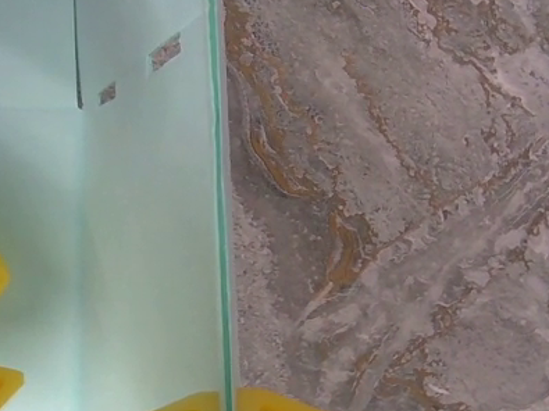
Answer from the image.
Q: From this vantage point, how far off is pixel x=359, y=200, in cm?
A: Maybe 22.4 cm.
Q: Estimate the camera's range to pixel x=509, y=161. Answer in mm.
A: 248 mm.
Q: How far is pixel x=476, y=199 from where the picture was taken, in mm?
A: The depth is 241 mm.
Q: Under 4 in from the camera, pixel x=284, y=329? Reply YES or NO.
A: NO
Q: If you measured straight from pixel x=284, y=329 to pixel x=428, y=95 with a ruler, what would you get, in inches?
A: Around 4.6 in.
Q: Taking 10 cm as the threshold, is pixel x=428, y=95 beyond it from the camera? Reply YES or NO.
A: YES
